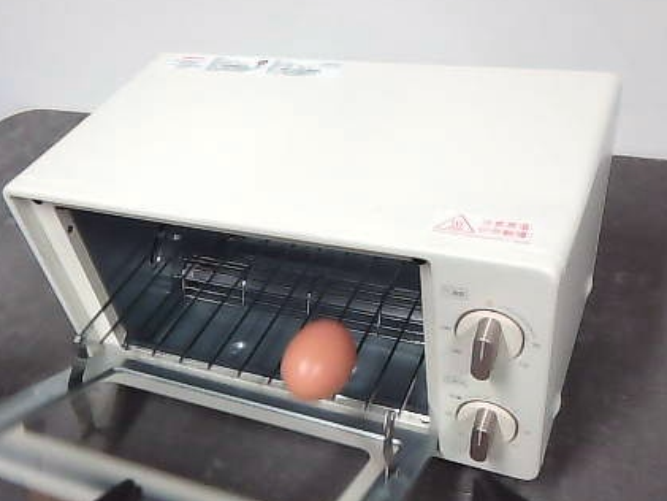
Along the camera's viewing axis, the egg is 46.6 centimeters out.
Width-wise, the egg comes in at 5.6 centimeters.
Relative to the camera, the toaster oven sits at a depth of 42.1 centimeters.
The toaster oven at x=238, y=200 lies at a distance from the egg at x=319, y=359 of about 11.7 centimeters.
